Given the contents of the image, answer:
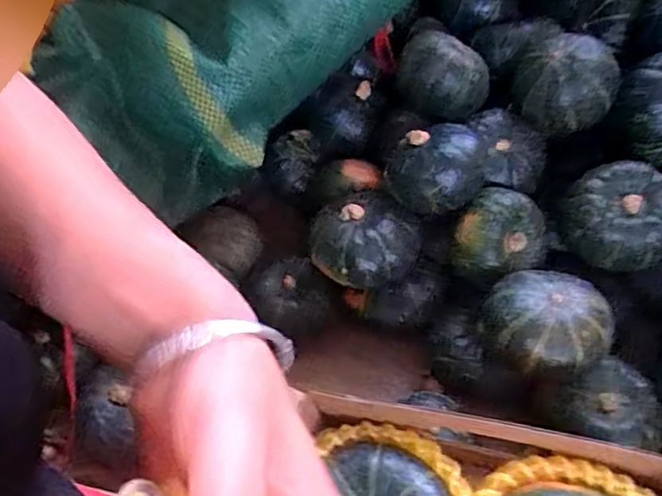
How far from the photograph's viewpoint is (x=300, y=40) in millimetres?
404

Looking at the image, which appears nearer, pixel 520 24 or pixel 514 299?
pixel 514 299

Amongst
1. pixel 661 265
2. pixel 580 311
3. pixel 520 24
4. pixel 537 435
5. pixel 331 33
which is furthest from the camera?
pixel 520 24

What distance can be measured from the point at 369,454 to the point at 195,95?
0.272 m

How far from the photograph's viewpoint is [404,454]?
0.325 m

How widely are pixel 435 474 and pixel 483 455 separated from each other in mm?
46

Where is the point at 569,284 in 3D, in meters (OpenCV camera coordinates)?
(0.169, 0.026, 0.396)

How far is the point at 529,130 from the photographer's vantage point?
1.600 feet

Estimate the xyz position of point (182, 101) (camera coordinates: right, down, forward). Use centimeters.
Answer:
(-11.0, -10.9, 41.4)

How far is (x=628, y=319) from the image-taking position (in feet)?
1.515

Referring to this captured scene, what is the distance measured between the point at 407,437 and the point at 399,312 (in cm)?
14.5

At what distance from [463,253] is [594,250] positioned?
10.4cm

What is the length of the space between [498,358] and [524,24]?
1.100 feet

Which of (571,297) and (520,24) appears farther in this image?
(520,24)

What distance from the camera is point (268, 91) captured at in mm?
423

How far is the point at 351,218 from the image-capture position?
451mm

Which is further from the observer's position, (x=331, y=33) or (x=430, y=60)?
(x=430, y=60)

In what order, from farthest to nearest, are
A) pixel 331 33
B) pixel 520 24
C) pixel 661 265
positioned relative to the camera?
1. pixel 520 24
2. pixel 661 265
3. pixel 331 33

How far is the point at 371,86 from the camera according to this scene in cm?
54.1

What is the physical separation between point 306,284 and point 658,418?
27.1 cm

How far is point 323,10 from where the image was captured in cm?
41.2

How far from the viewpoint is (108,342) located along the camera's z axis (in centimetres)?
22.9

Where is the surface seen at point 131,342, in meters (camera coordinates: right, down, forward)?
(-0.080, 0.038, 0.225)
